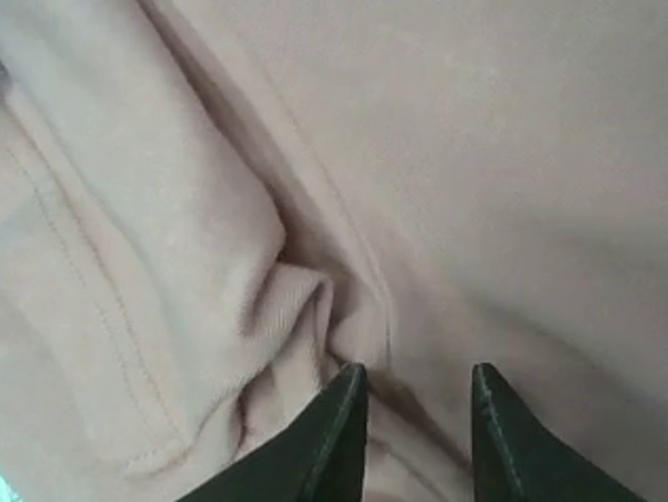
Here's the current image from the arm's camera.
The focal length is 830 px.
The surface at 481,167 and the surface at 47,323: which one is nearer to the camera? It looks like the surface at 481,167 is nearer.
Is the surface at 34,460 nearer than 0.6 m to the camera or not? yes
Find the distance between the surface at 637,363 and the camera. Round it. I'd estimate 0.13 m.
What is the depth value of the surface at 397,387? Round it. The surface at 397,387 sits about 0.17 m away.
Now find how far the surface at 285,458 is from the surface at 637,363. Round it. Estimated: 0.07 m.
Find the distance between the surface at 586,239 and the camera. Round it. Roughly 0.14 m.
Is the surface at 285,458 in excess of 0.054 m from the lens? yes
